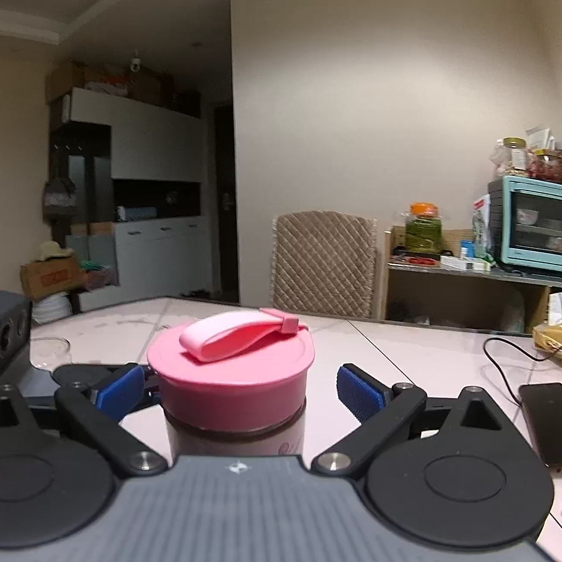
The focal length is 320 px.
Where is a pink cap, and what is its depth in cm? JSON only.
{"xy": [232, 371], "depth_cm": 14.5}
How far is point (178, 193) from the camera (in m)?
3.152
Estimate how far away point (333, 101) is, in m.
1.185
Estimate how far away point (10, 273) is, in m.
1.904
